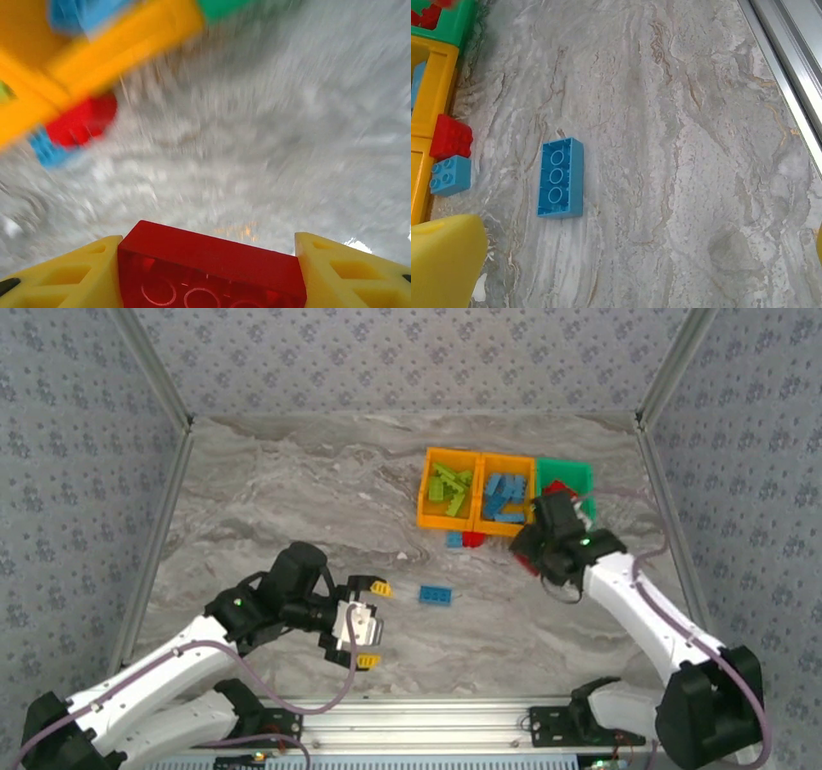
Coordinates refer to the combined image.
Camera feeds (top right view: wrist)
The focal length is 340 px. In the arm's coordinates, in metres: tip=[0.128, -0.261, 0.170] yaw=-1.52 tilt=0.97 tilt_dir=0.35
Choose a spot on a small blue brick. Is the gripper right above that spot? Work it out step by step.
Small blue brick: pixel (449, 176)
Spot straight below the gripper: (743, 257)
Error right in the picture ≈ -0.266 m
Error up in the picture ≈ 0.077 m
Picture right, in the arm's axes = (cos(yaw), sin(yaw)) = (cos(-1.52), sin(-1.52)) = (0.051, -0.999)
Picture up, in the arm's axes = (-sin(yaw), cos(yaw)) = (0.999, 0.051)
Move = error right · picture right + error up · picture up = -0.266 · (0.051, -0.999) + 0.077 · (0.999, 0.051) = (0.063, 0.270) m
Goal = tip + move = (0.128, -0.261) + (0.063, 0.270) = (0.191, 0.009) m
Distance to move = √(0.063² + 0.270²) = 0.277 m
Lined up (within 0.02 m)? 0.277 ≥ 0.02, so no
